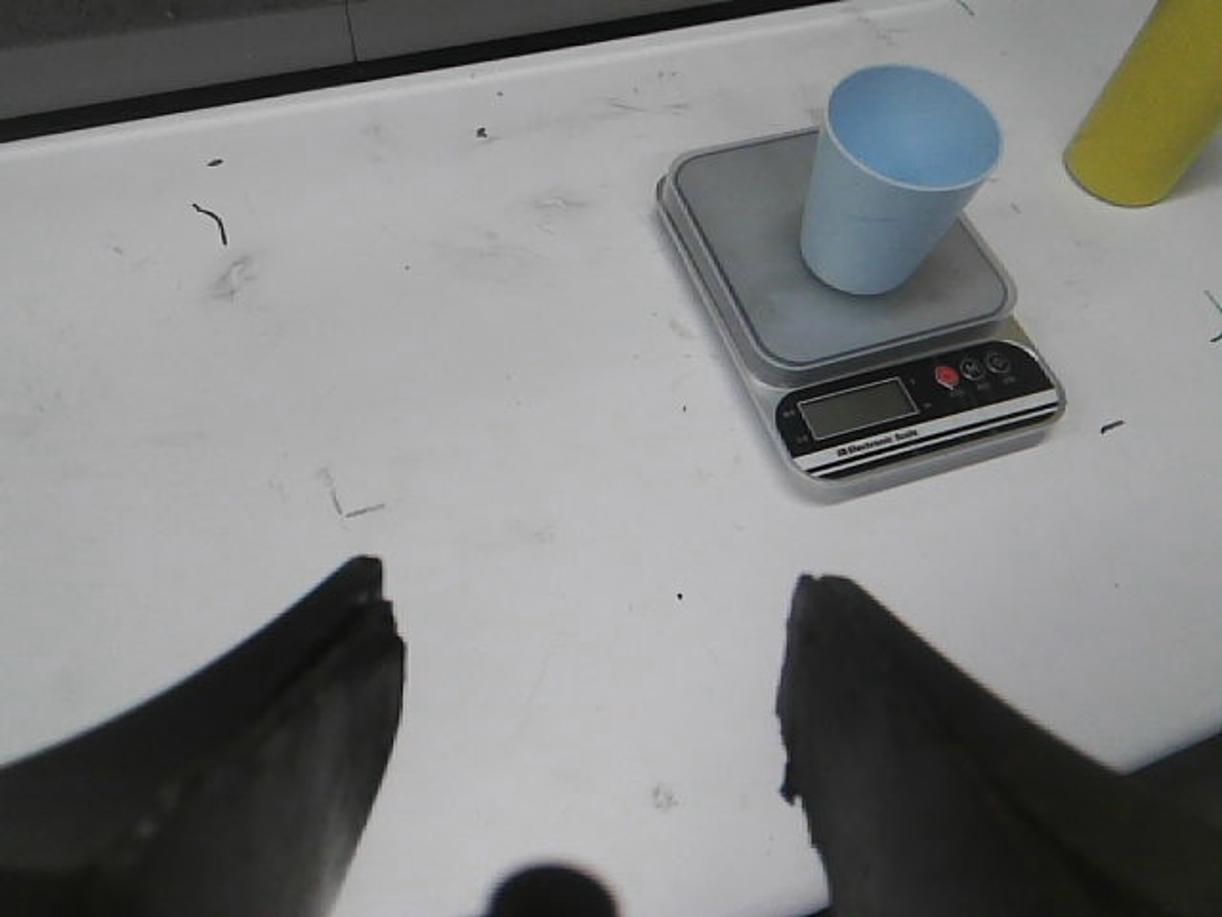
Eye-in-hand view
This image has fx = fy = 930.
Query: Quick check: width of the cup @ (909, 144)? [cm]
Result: 7.0 cm
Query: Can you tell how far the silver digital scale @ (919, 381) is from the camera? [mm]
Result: 447 mm
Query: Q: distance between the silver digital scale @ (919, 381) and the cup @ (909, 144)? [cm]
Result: 11.0 cm
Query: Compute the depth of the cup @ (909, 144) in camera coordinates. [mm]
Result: 434 mm
